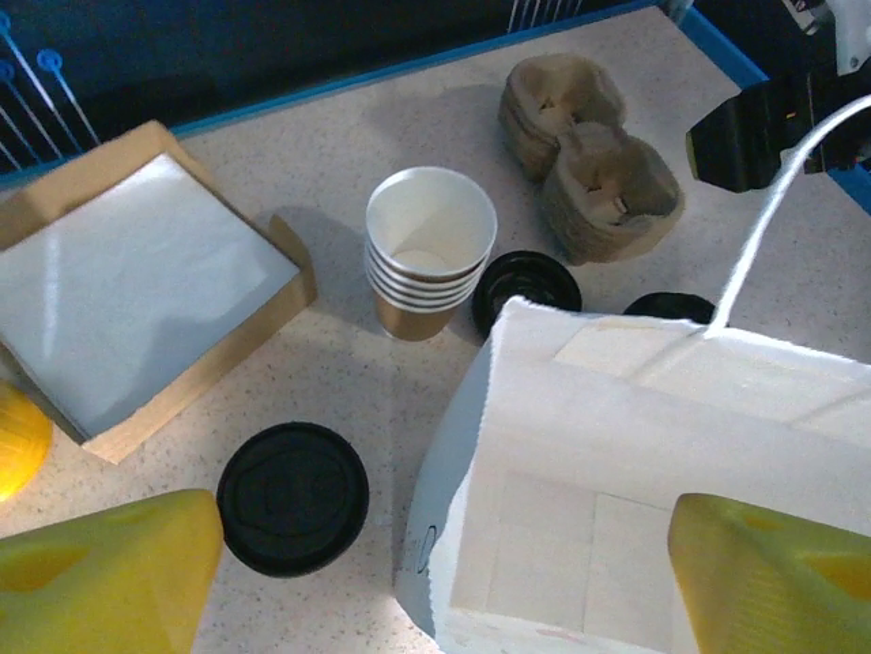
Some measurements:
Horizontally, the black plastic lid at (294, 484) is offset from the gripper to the left.
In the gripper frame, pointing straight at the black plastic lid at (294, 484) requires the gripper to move down.
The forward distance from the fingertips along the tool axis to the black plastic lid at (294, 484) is 16.2 cm.
